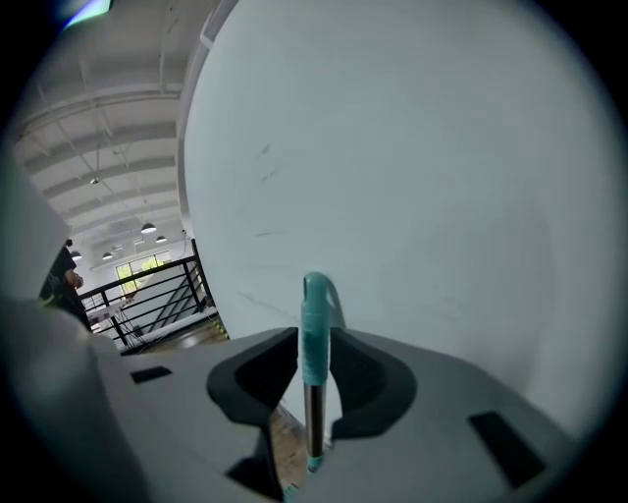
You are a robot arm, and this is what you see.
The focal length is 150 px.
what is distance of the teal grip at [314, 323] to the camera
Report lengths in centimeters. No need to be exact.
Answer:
12 cm
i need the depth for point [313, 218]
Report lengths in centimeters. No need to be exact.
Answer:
12 cm
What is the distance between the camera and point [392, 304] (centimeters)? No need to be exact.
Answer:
9 cm
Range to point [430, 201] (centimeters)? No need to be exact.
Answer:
6 cm
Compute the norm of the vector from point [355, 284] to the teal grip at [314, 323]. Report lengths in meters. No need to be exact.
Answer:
0.05 m
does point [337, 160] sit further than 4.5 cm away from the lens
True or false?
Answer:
true
